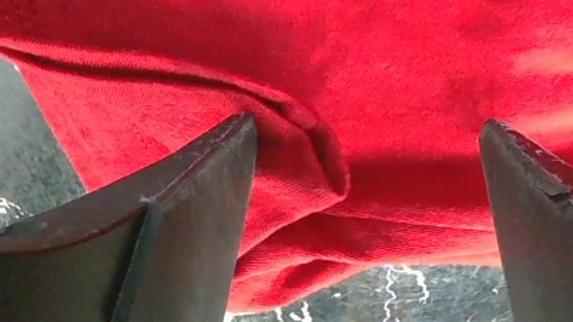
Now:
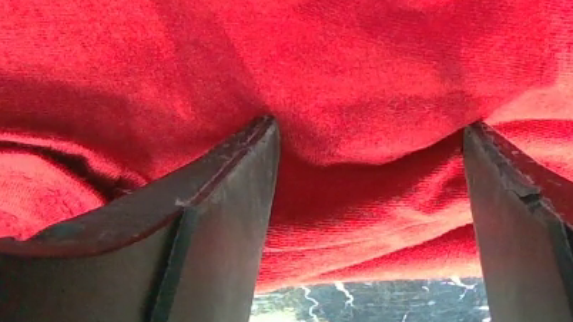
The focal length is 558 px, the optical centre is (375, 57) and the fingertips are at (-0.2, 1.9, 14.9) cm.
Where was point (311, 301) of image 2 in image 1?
[389, 293]
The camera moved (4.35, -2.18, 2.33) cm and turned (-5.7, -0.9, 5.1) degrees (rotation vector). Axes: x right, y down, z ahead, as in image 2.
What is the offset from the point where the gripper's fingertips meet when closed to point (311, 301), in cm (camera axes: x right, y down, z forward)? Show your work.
Match in image 1: (389, 293)
Lens distortion: small
Without the rotation = (389, 293) rotated by (5.7, 0.9, -5.1) degrees = (415, 228)
Parallax in x = 415 − 311 = 104 px
Pixels from centre = 415 − 375 = 40 px
Depth = (focal length × move right − pixels from centre × move ahead) / parallax = (558 × 4.35 − 40 × 2.33) / 104 = (2427.3 − 93.2) / 104 = 2334.1 / 104 = 22.4 cm
Right of the camera = (x − centre x) × depth / focal length = (311 − 375) × 22.4 / 558 = -2.6 cm
Down from the camera = (y − centre y) × depth / focal length = (301 − 57) × 22.4 / 558 = 9.8 cm
From the fingertips = (right, down, depth) − fingertips = (-2.6, 9.8, 22.4) − (-0.2, 1.9, 14.9) = (-2.4, 7.9, 7.5) cm
Between the fingers? no
